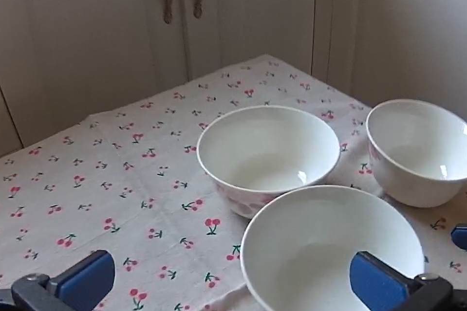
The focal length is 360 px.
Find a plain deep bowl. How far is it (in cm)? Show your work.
Pixel: (262, 152)
Edges: (212, 179), (324, 122)
Apparent span = √((324 - 212)² + (179 - 122)²) = 126 px
Actual span ≈ 10.4 cm
Distance from the camera = focal length × actual span / apparent span = 360 × 10.4 / 126 = 29.7 cm
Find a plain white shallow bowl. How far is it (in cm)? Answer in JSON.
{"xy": [425, 152], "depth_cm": 31.7}
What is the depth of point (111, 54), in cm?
63.4
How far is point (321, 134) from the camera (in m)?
0.29
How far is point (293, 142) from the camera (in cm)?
31.8
